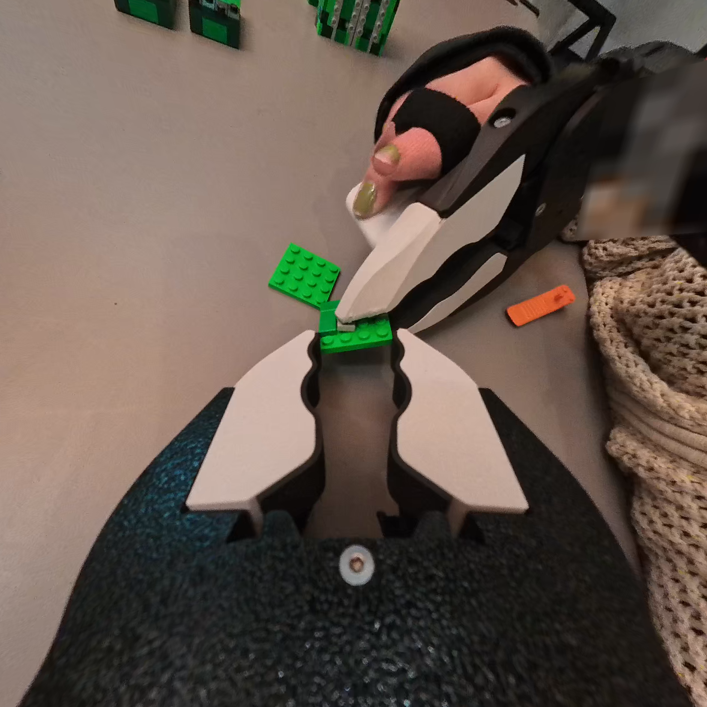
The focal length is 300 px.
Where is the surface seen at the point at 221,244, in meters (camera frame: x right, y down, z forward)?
(-0.070, -0.058, 0.162)

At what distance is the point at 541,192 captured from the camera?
132 millimetres

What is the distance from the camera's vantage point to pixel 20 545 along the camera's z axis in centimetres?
9.6

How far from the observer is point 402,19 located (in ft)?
1.160

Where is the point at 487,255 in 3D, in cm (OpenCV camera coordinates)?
(6.6, -4.8, 14.9)

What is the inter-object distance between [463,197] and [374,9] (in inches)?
11.62

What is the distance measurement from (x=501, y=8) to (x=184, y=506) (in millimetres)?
816

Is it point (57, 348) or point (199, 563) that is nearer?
point (199, 563)

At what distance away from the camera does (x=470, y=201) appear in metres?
0.114

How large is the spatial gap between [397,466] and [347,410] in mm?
81

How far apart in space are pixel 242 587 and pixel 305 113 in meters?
0.283

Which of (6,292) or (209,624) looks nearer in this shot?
(209,624)

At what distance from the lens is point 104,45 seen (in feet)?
0.604

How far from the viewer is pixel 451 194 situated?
0.110 meters

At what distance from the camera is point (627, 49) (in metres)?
0.126

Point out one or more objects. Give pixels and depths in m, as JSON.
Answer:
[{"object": "beige knit sleeve", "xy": [655, 385], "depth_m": 0.168}, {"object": "bright green plate assembly", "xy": [355, 338], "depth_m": 0.134}, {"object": "orange brick separator", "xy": [541, 305], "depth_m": 0.231}]

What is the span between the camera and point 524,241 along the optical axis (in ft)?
0.517

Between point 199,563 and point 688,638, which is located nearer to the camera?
point 199,563
